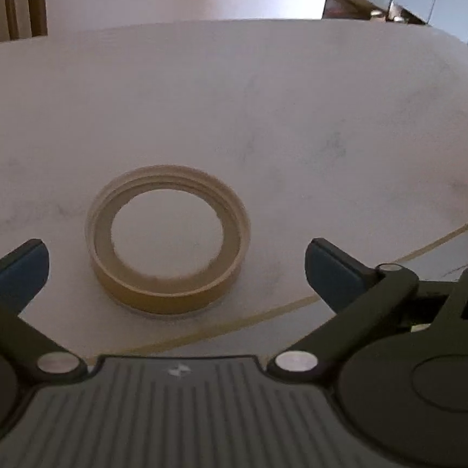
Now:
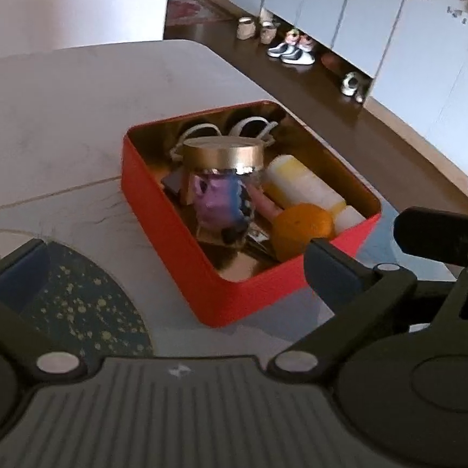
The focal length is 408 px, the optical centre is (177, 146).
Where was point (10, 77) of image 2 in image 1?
[260, 46]
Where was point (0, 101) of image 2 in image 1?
[266, 79]
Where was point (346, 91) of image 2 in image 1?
out of view
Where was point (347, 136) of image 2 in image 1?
out of view
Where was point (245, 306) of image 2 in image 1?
out of view
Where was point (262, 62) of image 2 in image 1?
hidden
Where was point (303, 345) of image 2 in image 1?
on the gripper
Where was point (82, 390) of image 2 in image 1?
on the gripper
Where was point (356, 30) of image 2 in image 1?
out of view
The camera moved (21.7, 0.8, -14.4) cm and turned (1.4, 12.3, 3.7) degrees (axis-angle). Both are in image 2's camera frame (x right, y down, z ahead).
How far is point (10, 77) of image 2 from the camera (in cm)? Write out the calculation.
Match in image 1: (260, 46)
Lens distortion: too large to triangulate
Depth ≈ 51.4 cm
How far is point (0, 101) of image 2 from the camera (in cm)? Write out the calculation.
Match in image 1: (266, 79)
Lens distortion: too large to triangulate
Depth ≈ 47.1 cm
